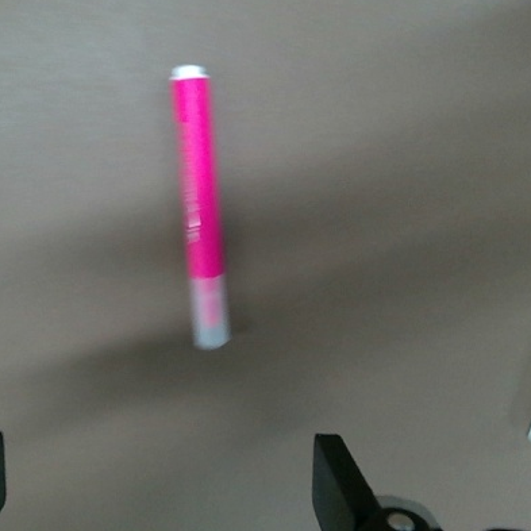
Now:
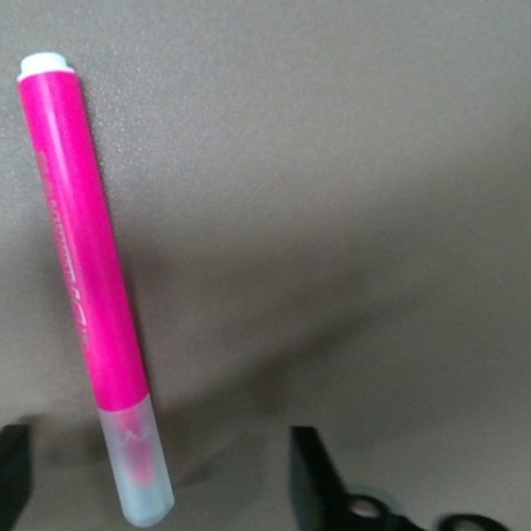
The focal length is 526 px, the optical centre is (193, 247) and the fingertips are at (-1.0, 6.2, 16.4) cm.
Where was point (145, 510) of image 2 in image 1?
[210, 339]
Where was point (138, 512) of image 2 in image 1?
[205, 340]
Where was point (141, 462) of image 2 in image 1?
[213, 311]
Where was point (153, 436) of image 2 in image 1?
[224, 299]
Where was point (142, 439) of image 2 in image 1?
[217, 299]
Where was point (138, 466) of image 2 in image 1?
[211, 313]
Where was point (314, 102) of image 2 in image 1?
[369, 102]
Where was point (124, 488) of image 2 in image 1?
[200, 324]
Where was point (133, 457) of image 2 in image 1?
[208, 307]
